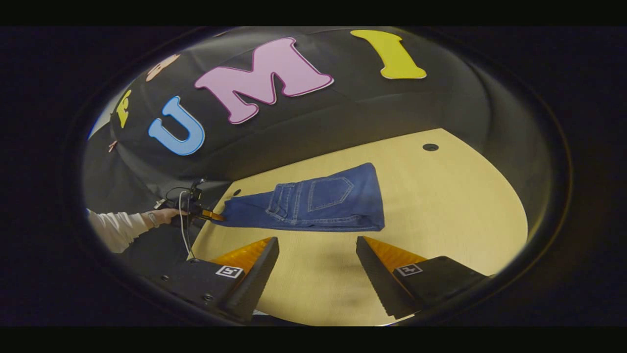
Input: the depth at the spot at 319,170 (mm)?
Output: approximately 562 millimetres
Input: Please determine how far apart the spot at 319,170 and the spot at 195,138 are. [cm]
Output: approximately 54.1 centimetres
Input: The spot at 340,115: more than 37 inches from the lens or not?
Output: no
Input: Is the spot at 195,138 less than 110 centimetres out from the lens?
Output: yes
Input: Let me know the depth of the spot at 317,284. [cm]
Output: approximately 23.0 centimetres
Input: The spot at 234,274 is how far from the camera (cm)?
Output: approximately 6.7 centimetres
